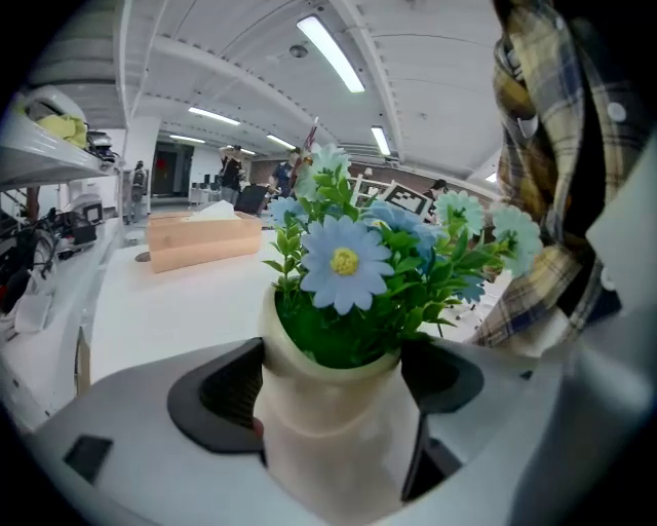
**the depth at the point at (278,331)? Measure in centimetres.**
9.0cm

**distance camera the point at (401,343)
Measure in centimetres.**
9.3cm

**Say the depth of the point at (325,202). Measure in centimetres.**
10.0cm

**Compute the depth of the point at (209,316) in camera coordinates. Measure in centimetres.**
15.1cm

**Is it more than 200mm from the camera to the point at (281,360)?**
no

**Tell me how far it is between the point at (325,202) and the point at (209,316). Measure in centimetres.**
18.3cm

